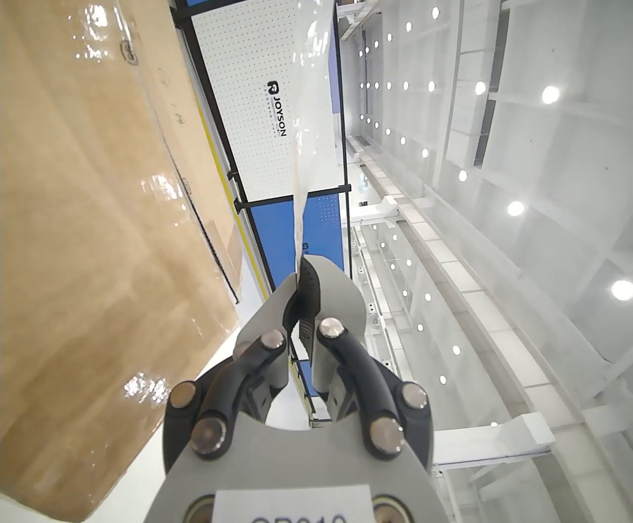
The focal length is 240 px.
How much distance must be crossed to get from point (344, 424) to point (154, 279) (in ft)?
0.328

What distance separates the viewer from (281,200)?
2.440 m

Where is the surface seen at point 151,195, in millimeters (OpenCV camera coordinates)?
(-70, -34, 107)

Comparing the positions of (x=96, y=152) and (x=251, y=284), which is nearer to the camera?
(x=96, y=152)

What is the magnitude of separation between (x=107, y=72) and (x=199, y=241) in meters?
0.085

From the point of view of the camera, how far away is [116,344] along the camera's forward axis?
95 millimetres

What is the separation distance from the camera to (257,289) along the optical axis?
2.677m

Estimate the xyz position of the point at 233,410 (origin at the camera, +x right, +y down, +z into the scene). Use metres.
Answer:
(-0.019, 0.037, 0.064)

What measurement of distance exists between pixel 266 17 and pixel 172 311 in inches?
92.36

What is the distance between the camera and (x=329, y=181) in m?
2.310

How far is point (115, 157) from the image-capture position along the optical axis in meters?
0.092

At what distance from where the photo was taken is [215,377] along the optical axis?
0.073 m

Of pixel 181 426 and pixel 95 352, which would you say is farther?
pixel 95 352

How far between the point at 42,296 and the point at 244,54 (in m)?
2.349

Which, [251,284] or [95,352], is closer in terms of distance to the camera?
[95,352]

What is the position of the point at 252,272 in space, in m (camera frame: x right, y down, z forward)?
(-0.574, 0.036, 2.570)

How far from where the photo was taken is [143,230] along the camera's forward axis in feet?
0.339

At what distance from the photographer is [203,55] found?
1685 millimetres

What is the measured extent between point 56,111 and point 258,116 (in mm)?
2289

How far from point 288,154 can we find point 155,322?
2.317m

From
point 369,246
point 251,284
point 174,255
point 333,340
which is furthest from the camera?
point 369,246

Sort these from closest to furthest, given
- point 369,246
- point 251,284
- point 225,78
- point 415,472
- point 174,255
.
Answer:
point 415,472 → point 174,255 → point 225,78 → point 251,284 → point 369,246

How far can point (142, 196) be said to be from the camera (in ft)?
0.337
